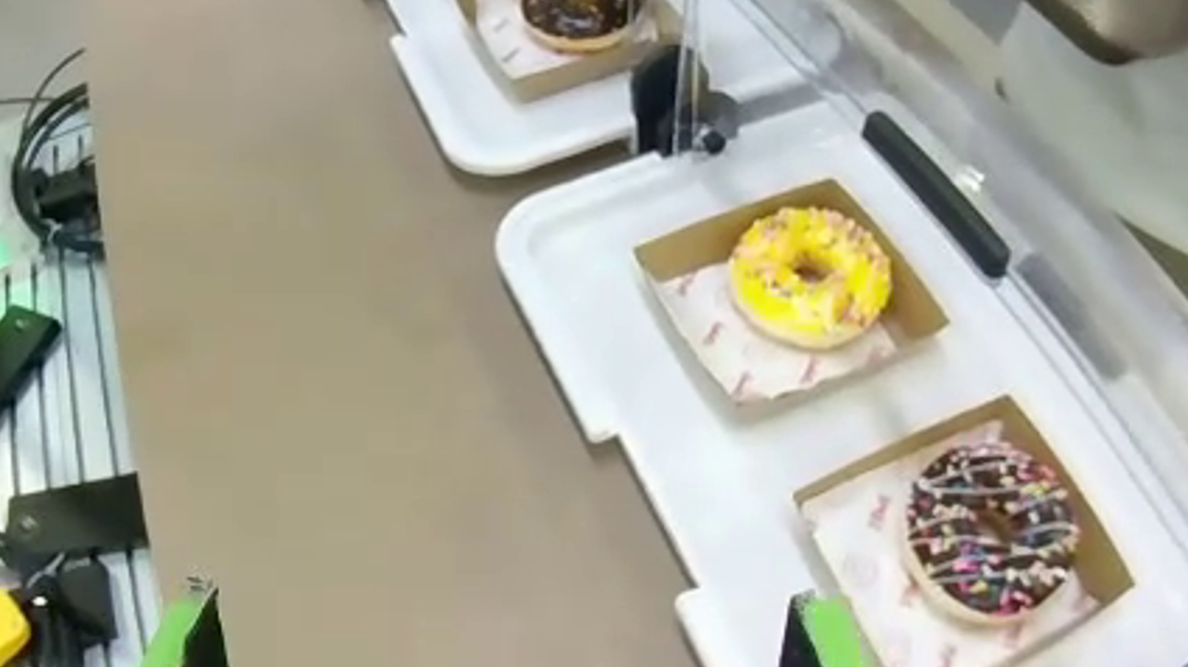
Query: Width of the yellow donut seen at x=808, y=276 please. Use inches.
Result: It's about 3.6 in across.
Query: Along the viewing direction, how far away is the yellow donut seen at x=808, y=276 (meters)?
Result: The yellow donut seen at x=808, y=276 sits about 0.582 m away.
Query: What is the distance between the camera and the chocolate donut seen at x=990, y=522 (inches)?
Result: 17.6 in from the camera.
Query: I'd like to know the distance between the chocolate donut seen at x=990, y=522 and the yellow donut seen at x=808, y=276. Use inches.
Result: Close to 7.6 in.
